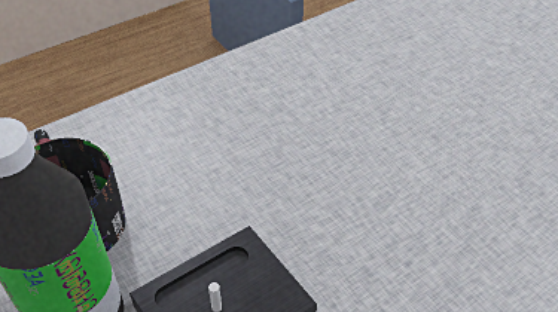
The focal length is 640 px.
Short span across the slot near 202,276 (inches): 0.7 in
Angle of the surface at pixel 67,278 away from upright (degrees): 0°
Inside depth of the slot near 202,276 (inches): 0.2 in
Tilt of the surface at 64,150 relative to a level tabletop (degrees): 90°
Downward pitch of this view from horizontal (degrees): 47°
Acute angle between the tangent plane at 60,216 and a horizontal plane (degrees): 63°
